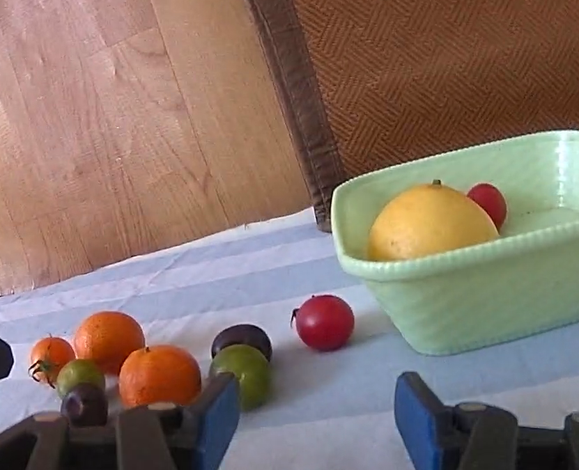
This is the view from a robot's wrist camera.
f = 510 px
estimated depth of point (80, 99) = 49.9 centimeters
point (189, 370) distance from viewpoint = 22.6 centimeters
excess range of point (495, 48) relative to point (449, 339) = 20.8 centimeters
